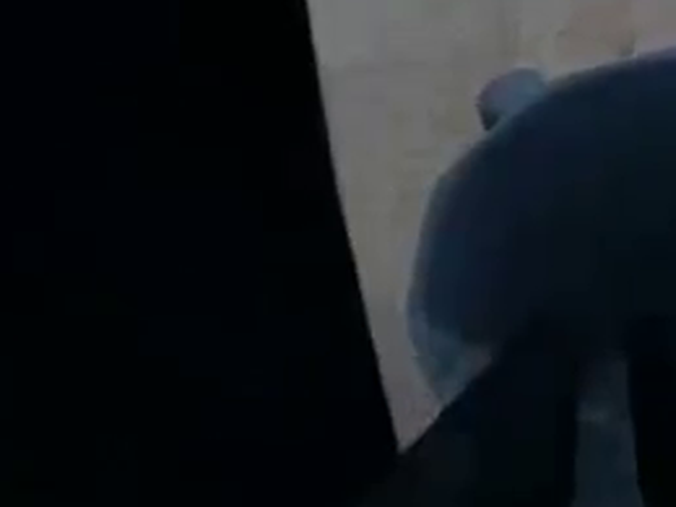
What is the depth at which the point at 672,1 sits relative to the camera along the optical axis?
28.8cm

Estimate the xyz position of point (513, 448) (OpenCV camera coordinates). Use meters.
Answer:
(0.014, 0.016, 0.067)

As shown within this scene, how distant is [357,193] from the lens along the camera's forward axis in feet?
0.939

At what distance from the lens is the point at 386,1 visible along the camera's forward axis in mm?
339

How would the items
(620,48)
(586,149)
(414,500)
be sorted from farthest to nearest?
(620,48) → (586,149) → (414,500)

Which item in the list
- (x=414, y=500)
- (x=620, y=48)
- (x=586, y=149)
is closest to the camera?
(x=414, y=500)

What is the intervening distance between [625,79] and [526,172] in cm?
2.5

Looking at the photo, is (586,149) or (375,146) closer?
(586,149)

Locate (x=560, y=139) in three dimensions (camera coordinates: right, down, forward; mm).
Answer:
(41, -21, 150)

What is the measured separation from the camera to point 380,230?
27.4 cm

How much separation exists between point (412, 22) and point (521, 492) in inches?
11.33

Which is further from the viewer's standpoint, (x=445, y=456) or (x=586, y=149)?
(x=586, y=149)

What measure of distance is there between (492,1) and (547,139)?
18.9 centimetres

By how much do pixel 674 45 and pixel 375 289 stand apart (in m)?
0.135

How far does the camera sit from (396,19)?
33.1 centimetres

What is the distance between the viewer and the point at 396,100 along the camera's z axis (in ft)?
1.000

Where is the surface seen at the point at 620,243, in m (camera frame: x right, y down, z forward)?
(0.057, -0.002, 0.163)

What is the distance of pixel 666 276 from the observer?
16.6 cm

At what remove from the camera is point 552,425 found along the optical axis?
7.2 cm

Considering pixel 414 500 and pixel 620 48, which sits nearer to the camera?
pixel 414 500

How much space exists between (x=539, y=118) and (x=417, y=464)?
3.72 inches

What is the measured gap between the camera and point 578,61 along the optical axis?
287 mm

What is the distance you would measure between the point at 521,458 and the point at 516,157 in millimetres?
91
